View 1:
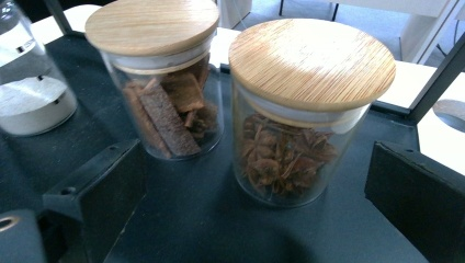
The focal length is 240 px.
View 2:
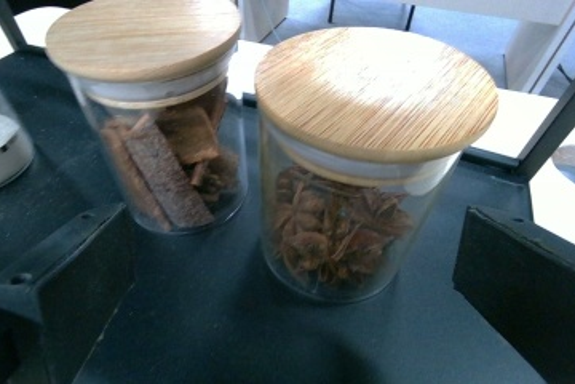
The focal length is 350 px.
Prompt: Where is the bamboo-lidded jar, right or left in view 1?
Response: Right.

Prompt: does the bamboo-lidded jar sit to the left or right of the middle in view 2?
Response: Right.

